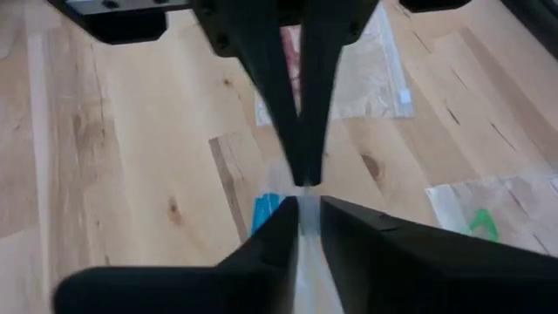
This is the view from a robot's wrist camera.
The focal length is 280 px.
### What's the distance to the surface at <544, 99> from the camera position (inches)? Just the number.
10.7

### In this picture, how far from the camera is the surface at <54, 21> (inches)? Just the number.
14.1

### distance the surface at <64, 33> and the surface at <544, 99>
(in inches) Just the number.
21.3

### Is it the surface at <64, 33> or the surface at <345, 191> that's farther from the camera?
surface at <64, 33>

